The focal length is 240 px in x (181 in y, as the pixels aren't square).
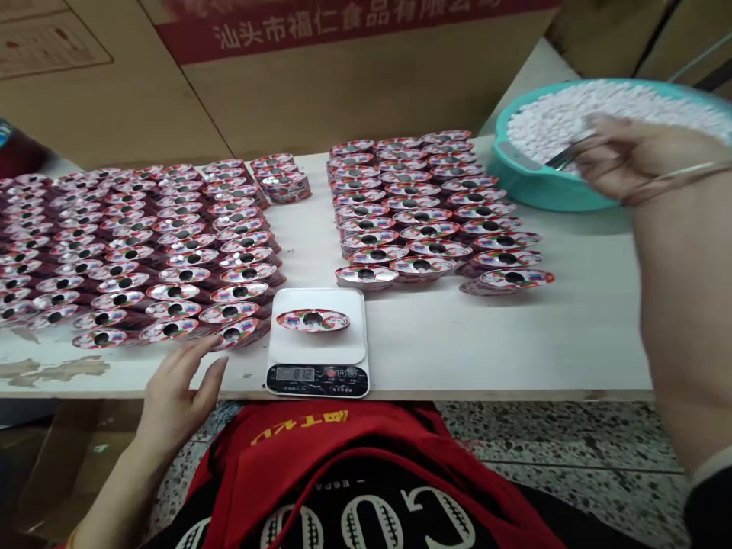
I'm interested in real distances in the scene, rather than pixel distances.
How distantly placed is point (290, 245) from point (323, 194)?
0.166m

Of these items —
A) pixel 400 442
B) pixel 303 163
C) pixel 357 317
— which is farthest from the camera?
pixel 303 163

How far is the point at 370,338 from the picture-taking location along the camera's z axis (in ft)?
1.248

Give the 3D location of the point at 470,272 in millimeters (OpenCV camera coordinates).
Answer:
(155, -4, 417)

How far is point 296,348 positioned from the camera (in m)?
0.331

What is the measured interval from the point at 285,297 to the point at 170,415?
216 millimetres

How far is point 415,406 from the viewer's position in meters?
0.422

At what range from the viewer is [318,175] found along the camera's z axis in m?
0.520

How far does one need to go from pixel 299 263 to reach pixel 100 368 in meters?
0.420

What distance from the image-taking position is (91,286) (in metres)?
0.328

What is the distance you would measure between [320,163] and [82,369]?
70.6 cm

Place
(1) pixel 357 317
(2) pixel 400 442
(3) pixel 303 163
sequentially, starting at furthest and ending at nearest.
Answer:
(3) pixel 303 163 → (1) pixel 357 317 → (2) pixel 400 442

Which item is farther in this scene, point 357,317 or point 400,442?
point 357,317

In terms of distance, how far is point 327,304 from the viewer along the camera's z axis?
0.356m

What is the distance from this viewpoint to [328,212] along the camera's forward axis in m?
0.472

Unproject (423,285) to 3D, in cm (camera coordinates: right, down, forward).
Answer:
(8.7, 2.2, 41.8)

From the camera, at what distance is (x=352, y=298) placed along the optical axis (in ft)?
1.201

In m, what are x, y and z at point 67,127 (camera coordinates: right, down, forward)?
(-1.938, -1.286, 1.171)

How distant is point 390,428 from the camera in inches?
6.90

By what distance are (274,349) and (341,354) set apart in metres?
0.097

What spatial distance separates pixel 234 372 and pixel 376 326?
245 millimetres

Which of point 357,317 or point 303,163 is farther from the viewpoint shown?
point 303,163
